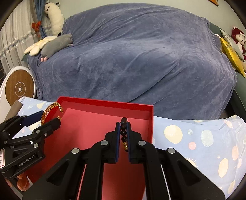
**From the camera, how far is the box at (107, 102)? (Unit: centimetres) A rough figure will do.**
19 centimetres

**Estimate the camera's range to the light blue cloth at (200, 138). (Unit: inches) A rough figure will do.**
6 inches

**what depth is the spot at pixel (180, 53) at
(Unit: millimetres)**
519 millimetres

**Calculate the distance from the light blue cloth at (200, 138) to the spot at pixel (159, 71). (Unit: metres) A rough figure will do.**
0.46 metres

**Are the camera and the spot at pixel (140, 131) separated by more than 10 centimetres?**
Yes

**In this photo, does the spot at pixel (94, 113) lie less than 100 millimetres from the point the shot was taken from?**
No

